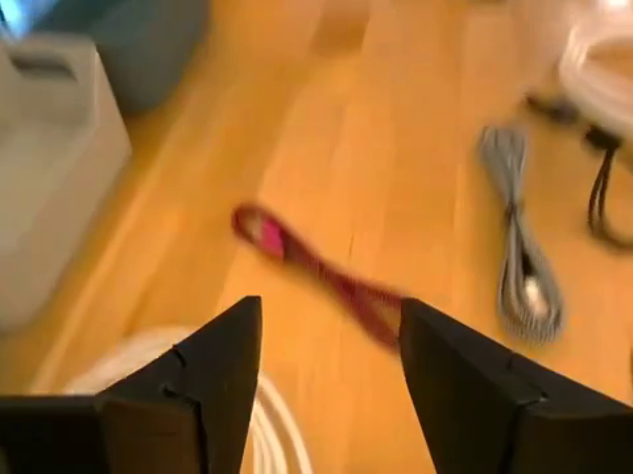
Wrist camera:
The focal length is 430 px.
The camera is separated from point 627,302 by 0.26 metres.
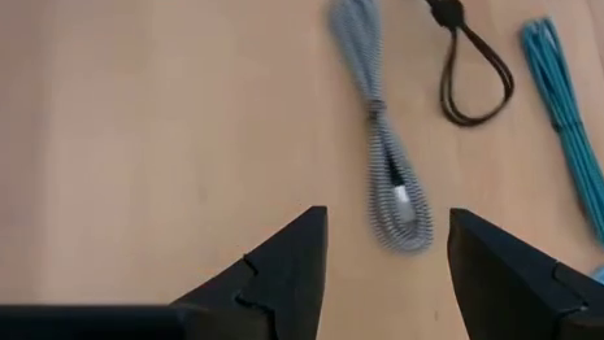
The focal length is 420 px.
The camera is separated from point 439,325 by 0.24 metres.
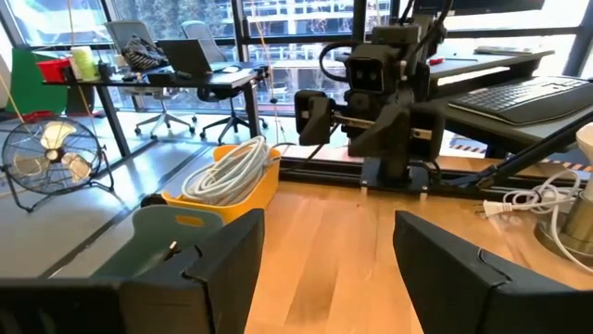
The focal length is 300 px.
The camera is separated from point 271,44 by 3.12 metres.
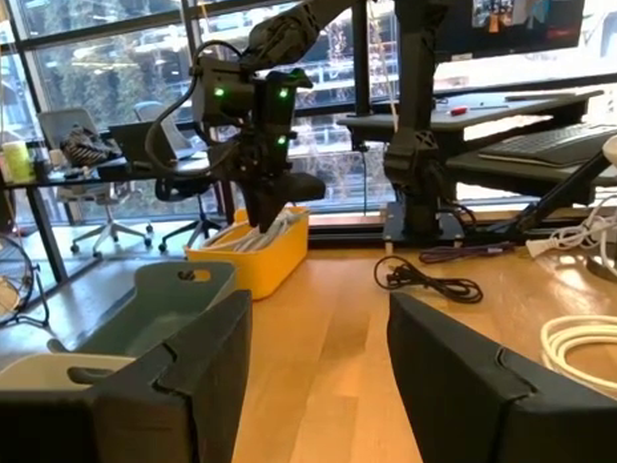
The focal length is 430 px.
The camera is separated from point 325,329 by 0.52 metres.
